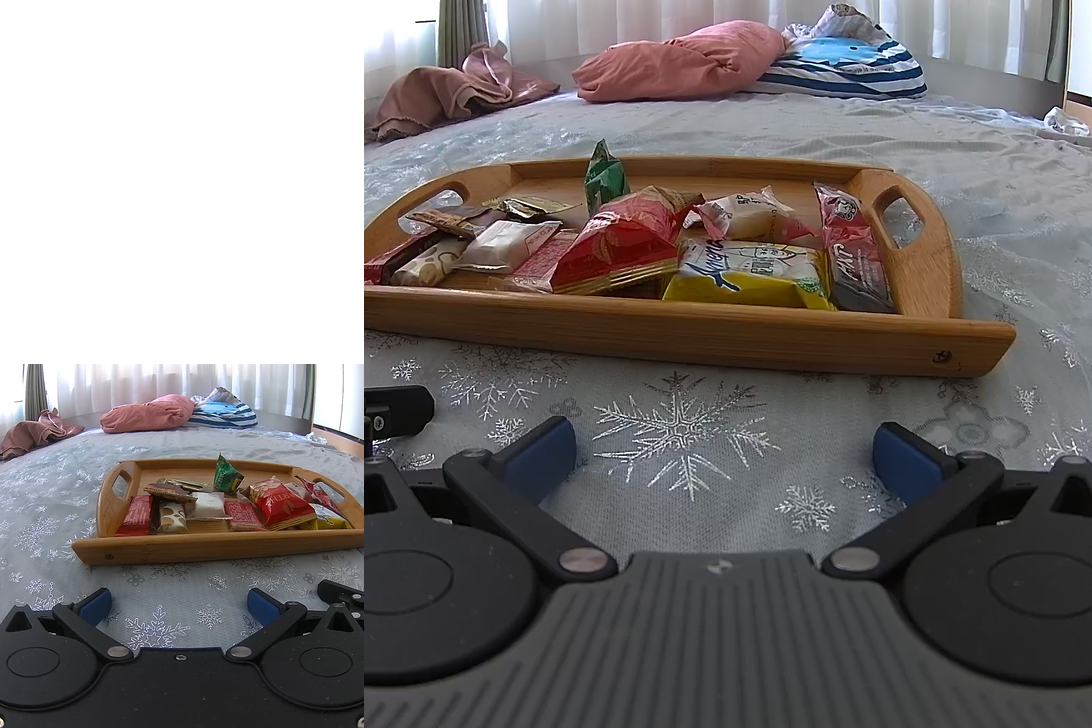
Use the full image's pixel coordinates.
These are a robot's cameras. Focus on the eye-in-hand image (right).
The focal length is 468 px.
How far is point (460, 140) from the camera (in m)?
0.615
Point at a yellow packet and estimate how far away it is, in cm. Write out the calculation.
Location: (751, 279)
Endpoints: (678, 270), (825, 278)
Size in pixels = √((825 - 678)² + (278 - 270)²) = 147 px
True size ≈ 6.2 cm
Depth = focal length · true size / size in pixels = 468 · 6.2 / 147 = 19.7 cm
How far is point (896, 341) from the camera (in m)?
0.164
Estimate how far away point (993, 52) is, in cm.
125.2
